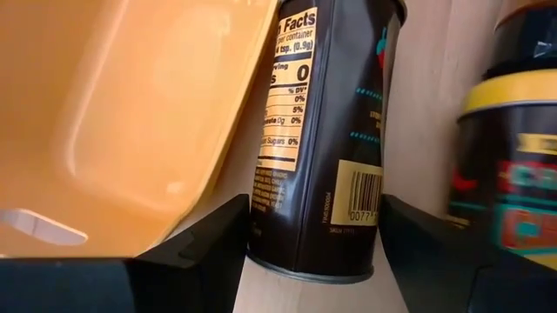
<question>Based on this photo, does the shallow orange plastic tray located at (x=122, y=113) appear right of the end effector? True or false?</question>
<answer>False</answer>
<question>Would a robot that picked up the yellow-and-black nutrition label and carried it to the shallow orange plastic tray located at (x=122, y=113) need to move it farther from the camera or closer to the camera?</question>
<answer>Farther</answer>
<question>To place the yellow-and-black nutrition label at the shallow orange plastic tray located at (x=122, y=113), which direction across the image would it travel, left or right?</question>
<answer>Left</answer>
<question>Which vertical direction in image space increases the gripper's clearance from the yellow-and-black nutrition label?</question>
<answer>Down</answer>
